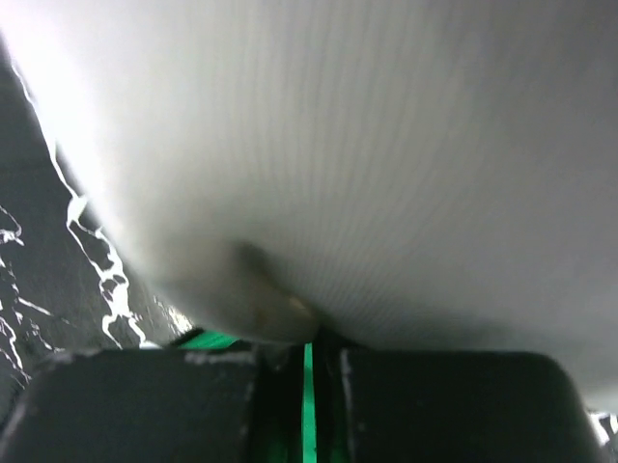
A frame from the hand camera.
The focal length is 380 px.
straight-line distance point [58, 302] to point [69, 323] (centimeters): 1.2
point [1, 317] observed depth (centimeters): 18.8
range point [552, 384] to point [1, 317] (centimeters): 23.8
distance camera to point [126, 319] (centimeters): 17.5
point [552, 384] z distance from camera (centimeters): 3.2
camera-to-point [32, 303] distance (centimeters): 18.2
viewer distance to point [69, 323] (centimeters): 18.2
point [11, 354] ↔ point [126, 319] distance (centimeters): 7.7
